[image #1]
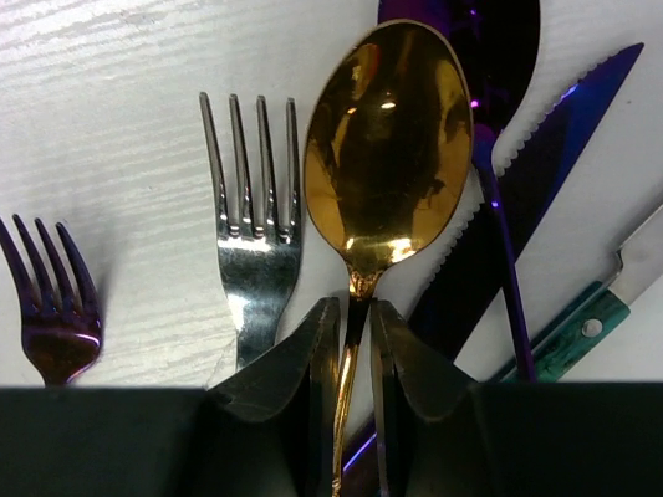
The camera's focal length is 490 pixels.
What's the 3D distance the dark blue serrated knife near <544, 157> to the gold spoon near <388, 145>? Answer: I get 4.6 cm.
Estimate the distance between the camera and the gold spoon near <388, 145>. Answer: Somewhere near 12.3 cm.
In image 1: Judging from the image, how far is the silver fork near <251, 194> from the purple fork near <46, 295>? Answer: The distance is about 6.8 cm.
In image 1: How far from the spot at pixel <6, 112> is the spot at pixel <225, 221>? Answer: That's roughly 6.3 cm.
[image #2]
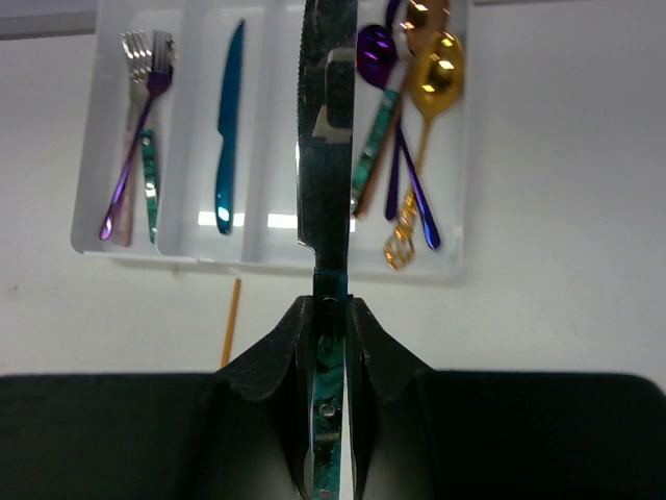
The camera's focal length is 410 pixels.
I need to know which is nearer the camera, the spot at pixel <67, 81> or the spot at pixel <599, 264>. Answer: That's the spot at pixel <599, 264>.
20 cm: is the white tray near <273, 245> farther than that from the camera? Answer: yep
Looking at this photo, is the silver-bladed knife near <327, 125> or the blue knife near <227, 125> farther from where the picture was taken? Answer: Probably the blue knife.
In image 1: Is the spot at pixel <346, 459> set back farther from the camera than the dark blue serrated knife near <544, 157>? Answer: yep
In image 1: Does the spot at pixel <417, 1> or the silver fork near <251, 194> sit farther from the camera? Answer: The silver fork near <251, 194> lies farther out.
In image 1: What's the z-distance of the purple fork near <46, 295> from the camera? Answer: I'd estimate 14.6 cm.
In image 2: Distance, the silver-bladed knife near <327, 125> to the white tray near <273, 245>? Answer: Roughly 27.7 cm.
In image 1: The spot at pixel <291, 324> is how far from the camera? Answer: Its depth is about 15.3 cm.
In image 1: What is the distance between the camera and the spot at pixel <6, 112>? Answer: Close to 13.2 cm.
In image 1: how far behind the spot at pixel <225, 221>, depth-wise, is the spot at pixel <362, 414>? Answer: That's about 2.3 cm.
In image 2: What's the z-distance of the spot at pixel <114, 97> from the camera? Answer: Its depth is about 41.9 cm.
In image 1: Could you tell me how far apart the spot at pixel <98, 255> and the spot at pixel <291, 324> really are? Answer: 6.0 cm or so.
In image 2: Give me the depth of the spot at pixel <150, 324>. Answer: Close to 39.9 cm.
